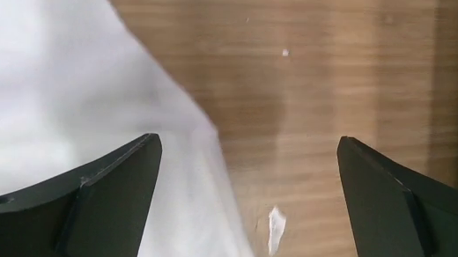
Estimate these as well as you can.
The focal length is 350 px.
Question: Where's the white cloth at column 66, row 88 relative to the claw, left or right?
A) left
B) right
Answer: A

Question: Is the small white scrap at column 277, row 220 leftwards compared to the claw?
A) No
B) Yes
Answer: A

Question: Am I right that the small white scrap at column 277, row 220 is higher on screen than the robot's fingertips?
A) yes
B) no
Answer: B

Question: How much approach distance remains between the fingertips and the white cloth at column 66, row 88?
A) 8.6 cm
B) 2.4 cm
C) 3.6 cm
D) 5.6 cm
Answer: B

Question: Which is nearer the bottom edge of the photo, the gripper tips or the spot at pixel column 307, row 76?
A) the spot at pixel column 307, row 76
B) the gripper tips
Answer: B

